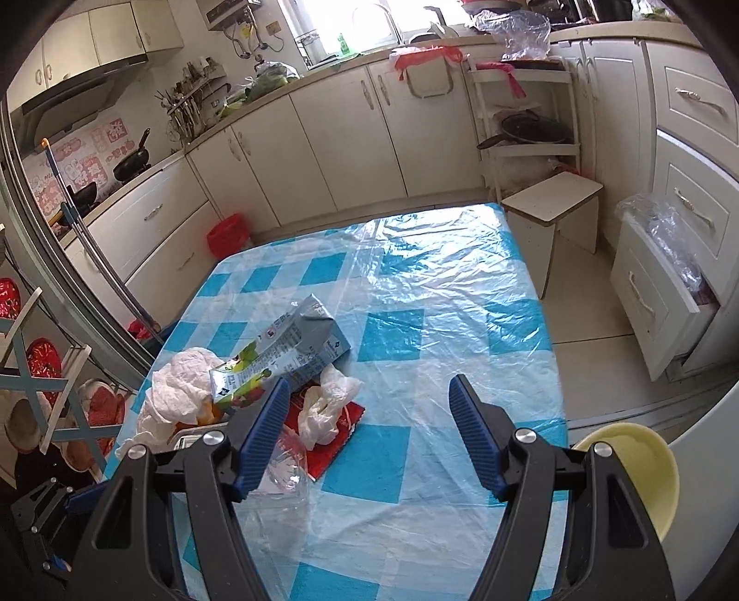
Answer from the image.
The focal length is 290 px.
What's the depth to the point at column 572, row 293? About 0.69 m from the camera.
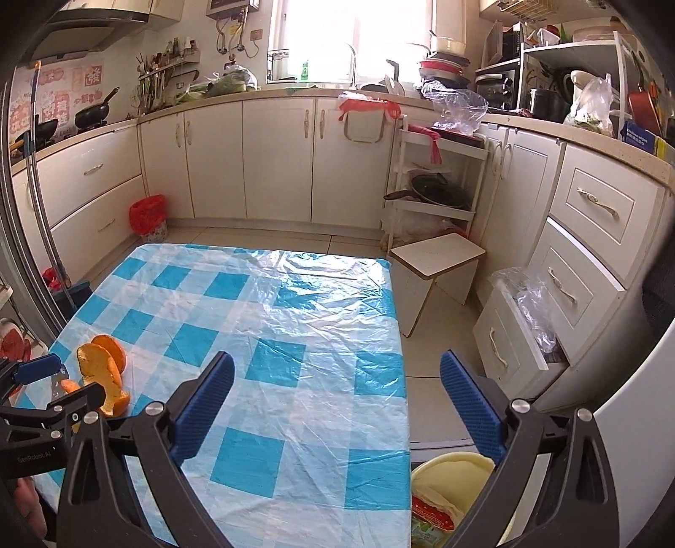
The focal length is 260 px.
What's the depth to the point at column 358, row 268? About 0.40 m from the camera.
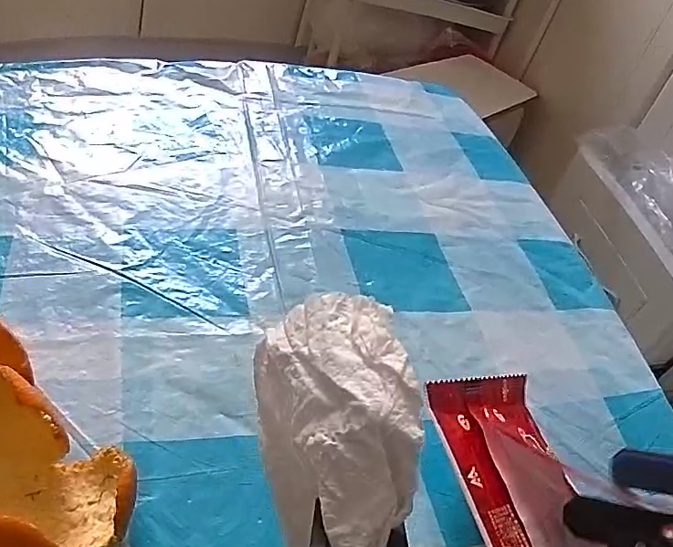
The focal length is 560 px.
What's the depth to the point at column 289, row 66? About 0.41 m from the camera.
